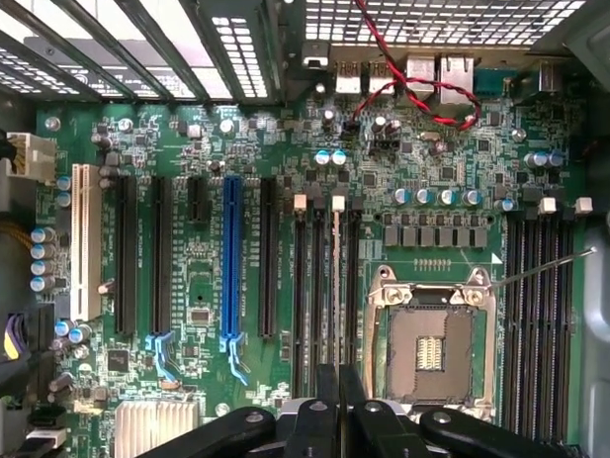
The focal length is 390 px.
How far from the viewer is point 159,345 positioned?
212 mm

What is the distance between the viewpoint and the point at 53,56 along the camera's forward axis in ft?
0.556

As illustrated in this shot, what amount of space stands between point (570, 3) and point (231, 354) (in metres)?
0.224

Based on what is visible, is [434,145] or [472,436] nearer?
[472,436]

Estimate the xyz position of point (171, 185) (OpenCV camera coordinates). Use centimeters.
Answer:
(-7.7, -2.5, 22.4)

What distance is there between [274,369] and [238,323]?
3.4 centimetres

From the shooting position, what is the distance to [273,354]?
0.746 feet

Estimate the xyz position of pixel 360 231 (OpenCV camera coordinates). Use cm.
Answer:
(3.2, 0.2, 22.8)

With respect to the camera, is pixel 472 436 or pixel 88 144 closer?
pixel 472 436

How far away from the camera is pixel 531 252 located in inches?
8.79

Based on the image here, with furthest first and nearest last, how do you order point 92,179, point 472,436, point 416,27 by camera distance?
point 92,179 > point 416,27 > point 472,436

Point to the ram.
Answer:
[337, 276]

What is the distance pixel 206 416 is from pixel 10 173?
17.1 cm

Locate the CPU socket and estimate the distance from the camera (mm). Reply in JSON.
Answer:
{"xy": [426, 345], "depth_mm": 227}

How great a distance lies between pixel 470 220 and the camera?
0.747 feet

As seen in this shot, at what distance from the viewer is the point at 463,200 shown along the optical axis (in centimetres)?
22.6

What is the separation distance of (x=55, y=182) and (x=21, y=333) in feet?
0.279

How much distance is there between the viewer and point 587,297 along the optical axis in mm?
227

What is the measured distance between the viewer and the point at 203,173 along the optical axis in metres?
0.227
